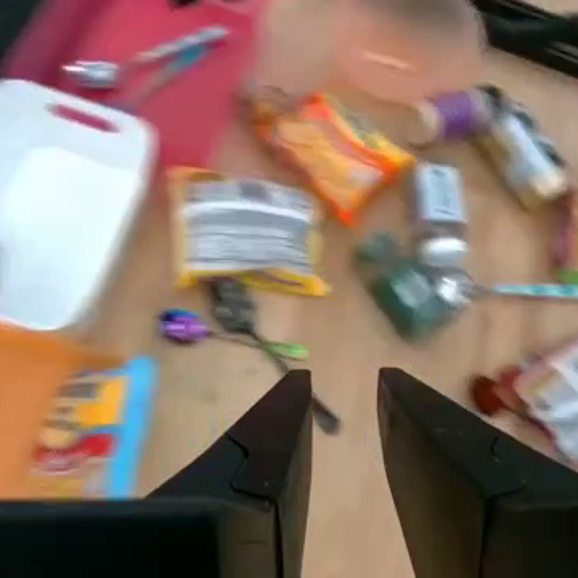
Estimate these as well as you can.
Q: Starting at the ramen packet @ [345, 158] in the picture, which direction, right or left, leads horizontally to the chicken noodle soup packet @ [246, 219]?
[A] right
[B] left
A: [B]
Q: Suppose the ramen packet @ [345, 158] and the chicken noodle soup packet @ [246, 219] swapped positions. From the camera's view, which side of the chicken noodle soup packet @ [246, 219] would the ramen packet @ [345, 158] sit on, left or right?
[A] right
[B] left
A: [B]
